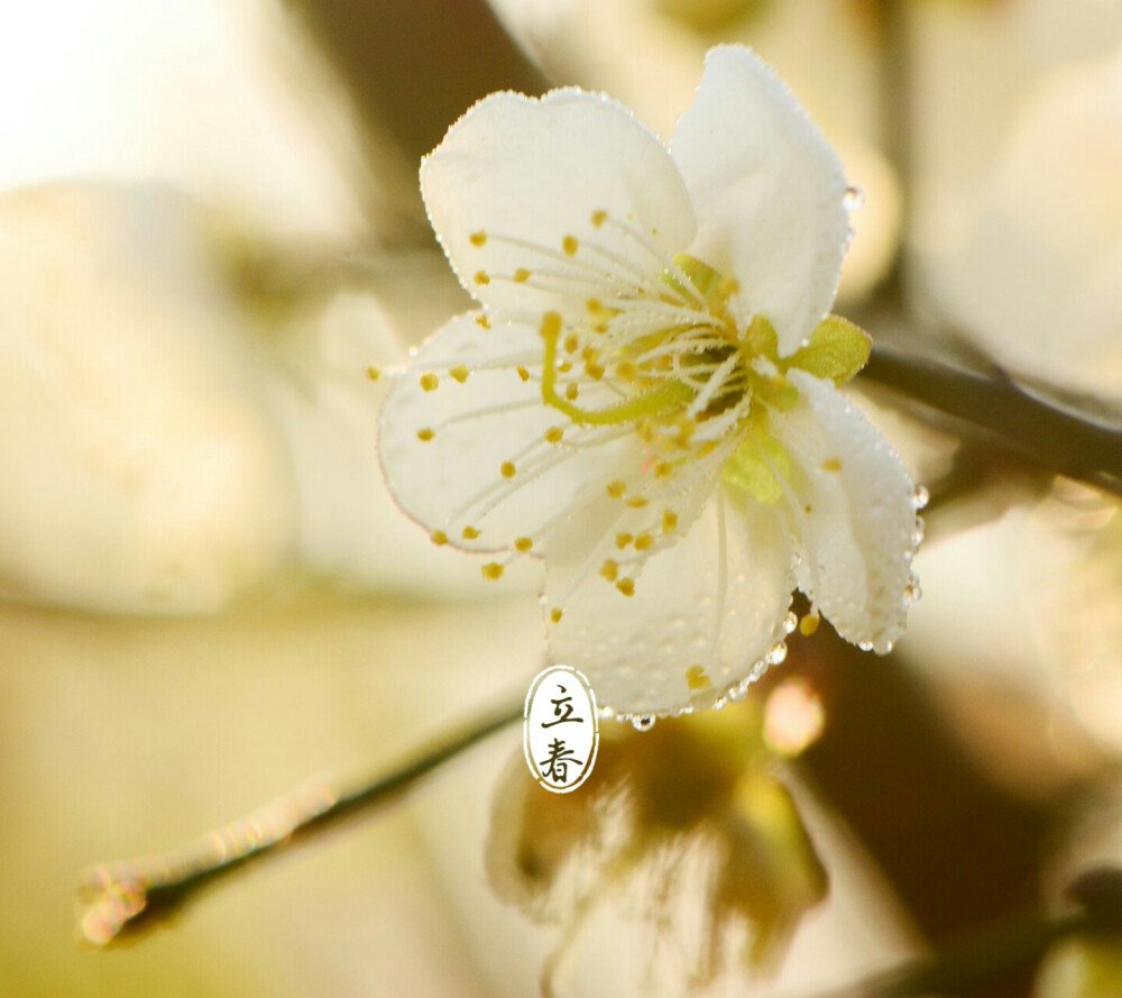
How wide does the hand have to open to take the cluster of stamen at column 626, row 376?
1.5 centimeters.
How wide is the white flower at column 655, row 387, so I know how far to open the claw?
2.4 centimeters.
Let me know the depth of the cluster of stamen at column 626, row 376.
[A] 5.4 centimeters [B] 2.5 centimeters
[A]
